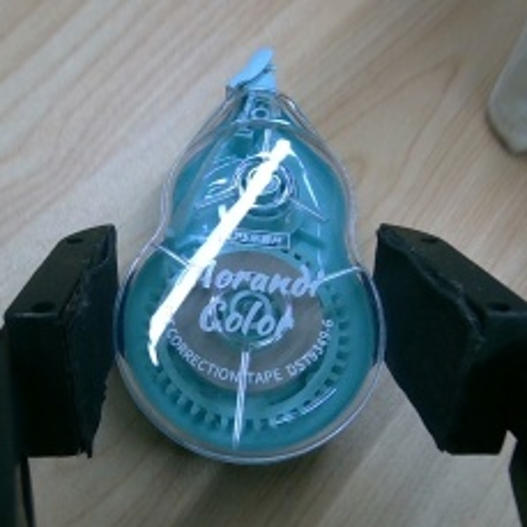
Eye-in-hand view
Input: Quick question, how long is the correction tape dispenser, in centimeters?
Output: about 6.4 centimeters
Input: To grasp the correction tape dispenser, what opening width is needed, in centimeters?
Output: about 4.4 centimeters
Input: How far away does the correction tape dispenser sit from the point where this was shot, in centimeters?
Output: about 8.6 centimeters
